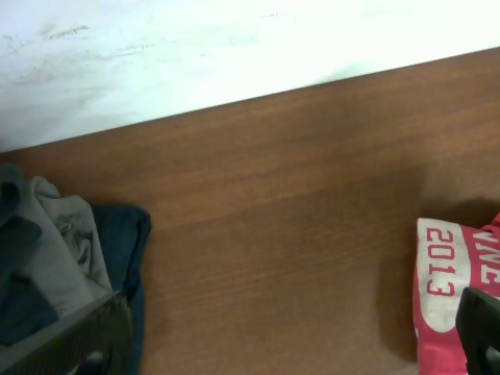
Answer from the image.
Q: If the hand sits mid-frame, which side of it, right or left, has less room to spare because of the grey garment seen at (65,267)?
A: left
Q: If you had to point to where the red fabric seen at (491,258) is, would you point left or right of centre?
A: right
